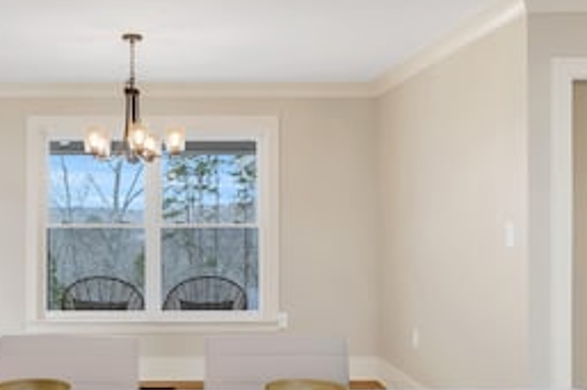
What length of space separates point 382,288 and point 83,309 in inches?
93.7

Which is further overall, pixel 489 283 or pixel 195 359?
pixel 195 359

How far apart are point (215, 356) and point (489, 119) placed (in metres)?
2.33

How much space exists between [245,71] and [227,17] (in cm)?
139

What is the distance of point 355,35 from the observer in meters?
4.07

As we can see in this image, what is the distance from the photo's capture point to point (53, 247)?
17.2ft

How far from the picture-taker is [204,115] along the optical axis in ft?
17.7

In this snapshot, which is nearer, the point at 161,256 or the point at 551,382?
the point at 551,382

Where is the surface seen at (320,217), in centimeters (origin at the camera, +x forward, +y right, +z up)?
(557, 18, -18)

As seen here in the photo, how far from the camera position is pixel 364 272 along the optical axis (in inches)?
221

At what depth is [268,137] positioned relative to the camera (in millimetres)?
5512

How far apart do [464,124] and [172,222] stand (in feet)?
8.04

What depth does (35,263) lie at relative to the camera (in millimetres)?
5093

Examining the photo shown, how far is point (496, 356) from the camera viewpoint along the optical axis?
3.66 metres

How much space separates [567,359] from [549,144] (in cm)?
98

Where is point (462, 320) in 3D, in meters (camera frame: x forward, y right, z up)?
(4.10, 0.92, -0.72)

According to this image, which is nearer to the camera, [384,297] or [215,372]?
[215,372]

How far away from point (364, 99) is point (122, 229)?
2202 millimetres

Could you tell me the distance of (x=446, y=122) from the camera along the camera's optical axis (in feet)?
14.1

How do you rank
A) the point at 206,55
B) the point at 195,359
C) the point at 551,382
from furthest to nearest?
the point at 195,359 > the point at 206,55 > the point at 551,382

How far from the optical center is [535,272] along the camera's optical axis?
11.0 feet

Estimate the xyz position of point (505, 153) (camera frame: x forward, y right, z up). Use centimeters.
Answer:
(357, 100, 20)

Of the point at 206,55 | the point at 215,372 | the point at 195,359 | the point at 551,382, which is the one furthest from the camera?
the point at 195,359
